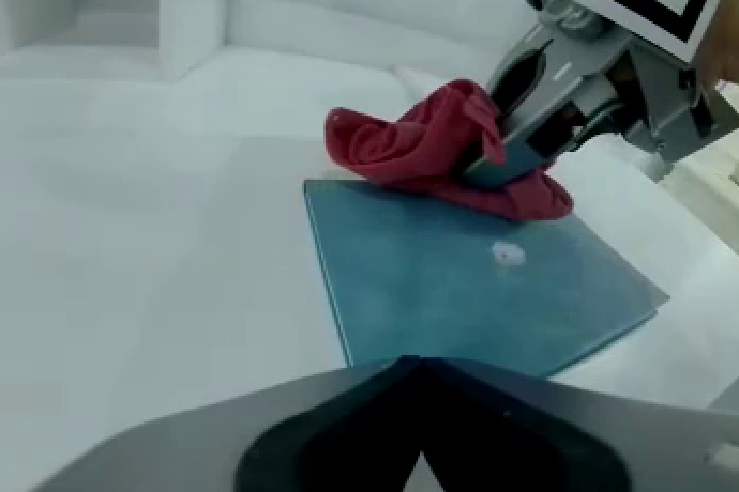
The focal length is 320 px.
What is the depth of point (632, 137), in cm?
16.9
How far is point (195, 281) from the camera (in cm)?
11.7
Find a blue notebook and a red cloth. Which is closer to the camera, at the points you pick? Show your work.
Blue notebook: pixel (420, 277), depth ≈ 15.0 cm
Red cloth: pixel (412, 155), depth ≈ 18.2 cm
Compare the depths: 15.0 < 18.2
Closer to the camera: blue notebook
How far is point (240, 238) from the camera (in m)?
0.144
